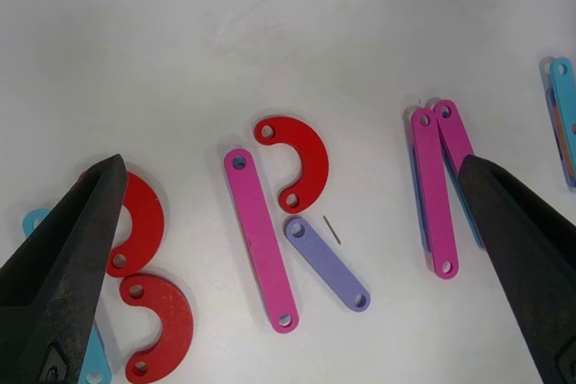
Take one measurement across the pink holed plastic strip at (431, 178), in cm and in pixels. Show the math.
Actual size ≈ 13.1 cm
Opposite edges: (422, 108), (446, 279)
Apparent size = √((446 - 422)² + (279 - 108)²) = 173 px
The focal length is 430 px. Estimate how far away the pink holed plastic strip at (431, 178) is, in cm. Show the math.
Distance from the camera = focal length × actual size / apparent size = 430 × 13.1 / 173 = 32.6 cm
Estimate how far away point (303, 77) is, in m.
0.307
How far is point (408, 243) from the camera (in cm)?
32.9
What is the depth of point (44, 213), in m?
0.262
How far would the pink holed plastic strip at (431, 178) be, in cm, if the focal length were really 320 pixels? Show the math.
Distance from the camera = focal length × actual size / apparent size = 320 × 13.1 / 173 = 24.2 cm
